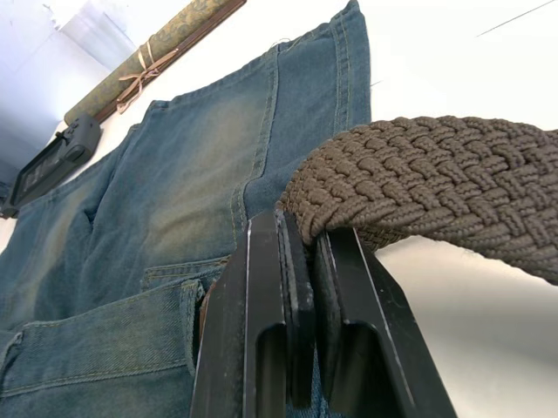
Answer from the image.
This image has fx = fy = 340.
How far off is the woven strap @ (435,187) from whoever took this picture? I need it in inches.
2.7 in
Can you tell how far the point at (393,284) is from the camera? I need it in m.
0.066 m
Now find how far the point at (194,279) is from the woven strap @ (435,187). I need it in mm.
168 mm
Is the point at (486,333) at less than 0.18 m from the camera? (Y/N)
Y
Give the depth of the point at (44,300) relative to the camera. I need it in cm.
33.1 cm
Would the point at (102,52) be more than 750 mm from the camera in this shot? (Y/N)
N
